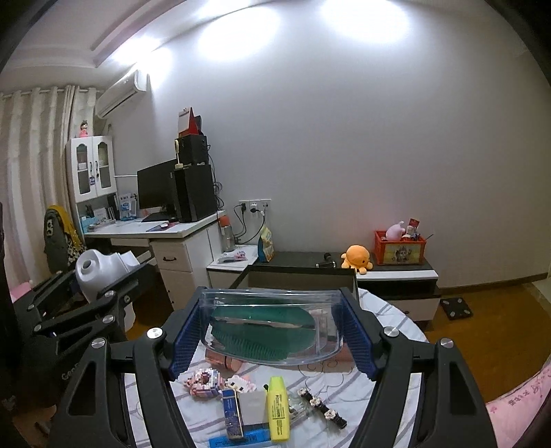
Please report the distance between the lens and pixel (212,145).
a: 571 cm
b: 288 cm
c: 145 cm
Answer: c
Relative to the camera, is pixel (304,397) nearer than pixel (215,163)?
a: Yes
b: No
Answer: a
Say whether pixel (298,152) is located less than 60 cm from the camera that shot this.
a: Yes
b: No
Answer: b
